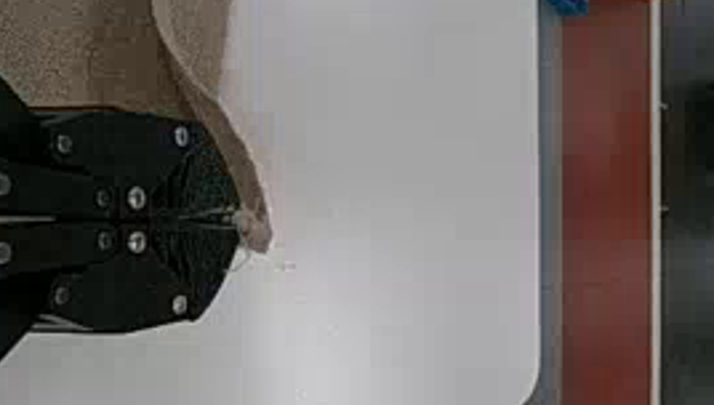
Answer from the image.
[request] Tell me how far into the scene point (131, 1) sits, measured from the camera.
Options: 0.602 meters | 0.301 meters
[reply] 0.301 meters
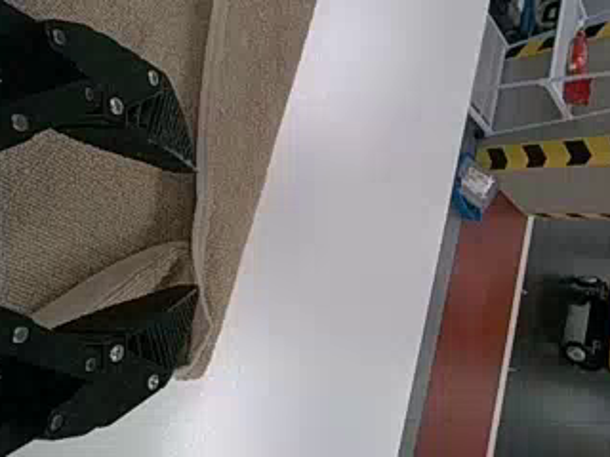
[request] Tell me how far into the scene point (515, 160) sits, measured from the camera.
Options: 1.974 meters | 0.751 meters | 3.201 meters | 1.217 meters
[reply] 1.974 meters
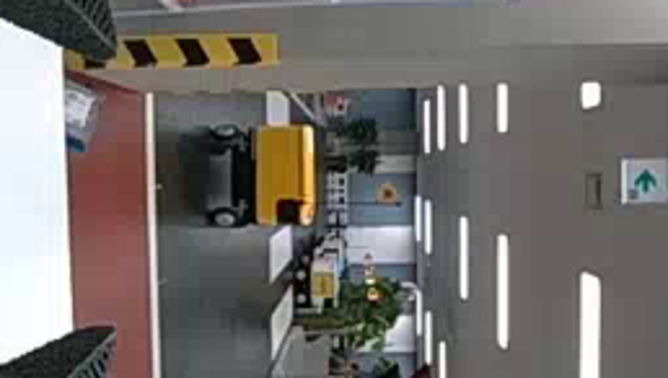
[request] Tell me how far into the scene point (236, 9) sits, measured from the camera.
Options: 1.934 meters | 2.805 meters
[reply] 1.934 meters
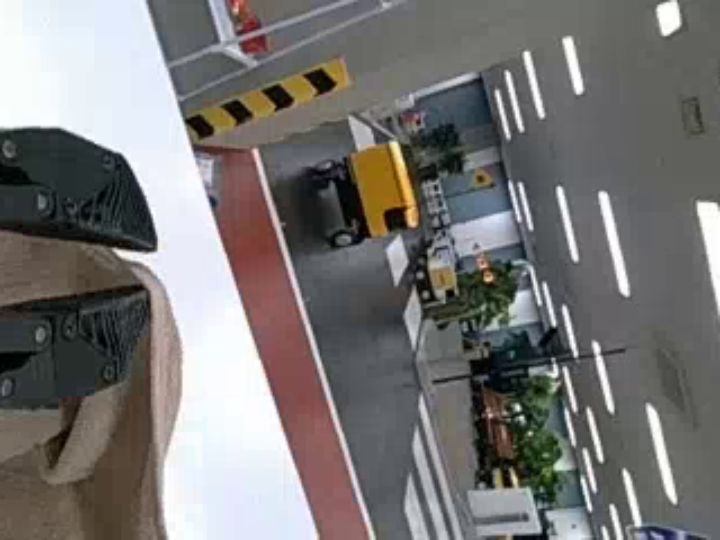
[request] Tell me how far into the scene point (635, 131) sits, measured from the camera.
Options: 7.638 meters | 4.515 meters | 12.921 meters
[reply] 4.515 meters
